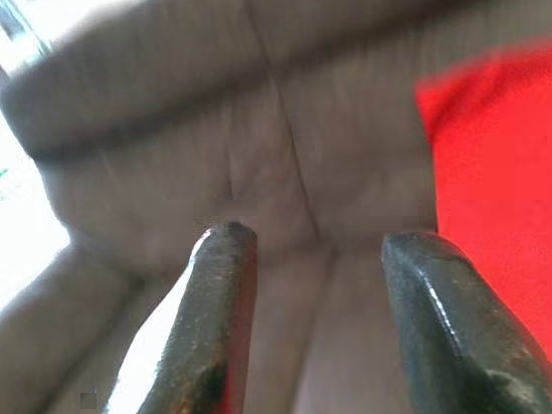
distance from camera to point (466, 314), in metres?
0.061 metres.
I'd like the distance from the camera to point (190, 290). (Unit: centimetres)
6.6 centimetres.
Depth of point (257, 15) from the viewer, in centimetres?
59.9 centimetres.
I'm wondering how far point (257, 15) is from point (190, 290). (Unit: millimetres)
609 millimetres.
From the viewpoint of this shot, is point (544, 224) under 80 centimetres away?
Yes.
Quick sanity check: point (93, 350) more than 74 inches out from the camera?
No.
